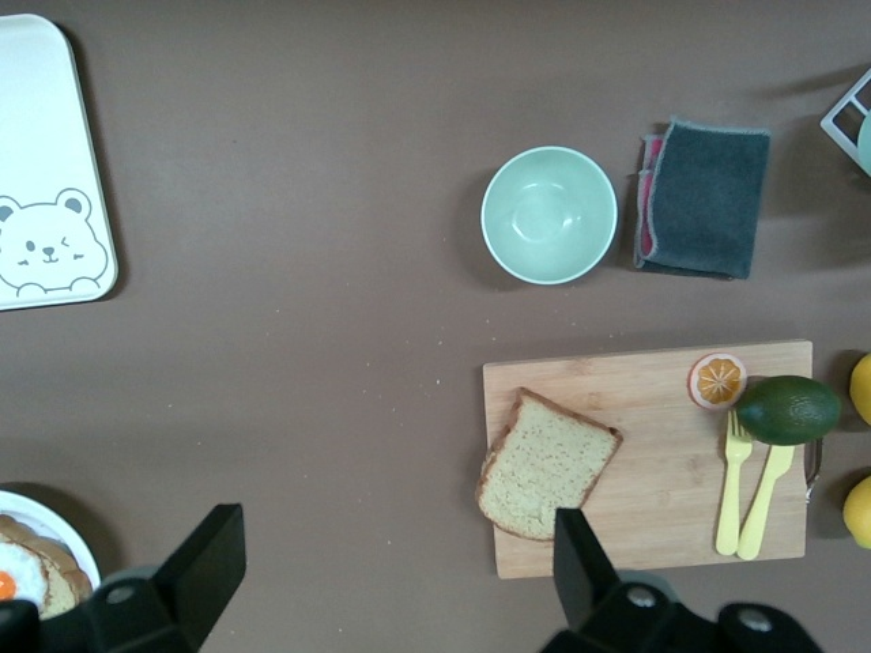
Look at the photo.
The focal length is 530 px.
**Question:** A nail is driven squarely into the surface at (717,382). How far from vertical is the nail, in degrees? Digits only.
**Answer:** 1

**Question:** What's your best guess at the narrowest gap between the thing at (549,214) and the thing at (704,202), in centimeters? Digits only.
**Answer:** 3.0

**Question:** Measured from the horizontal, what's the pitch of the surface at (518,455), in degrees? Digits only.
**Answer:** 0

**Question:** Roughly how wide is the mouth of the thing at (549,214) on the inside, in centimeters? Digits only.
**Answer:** 11.0

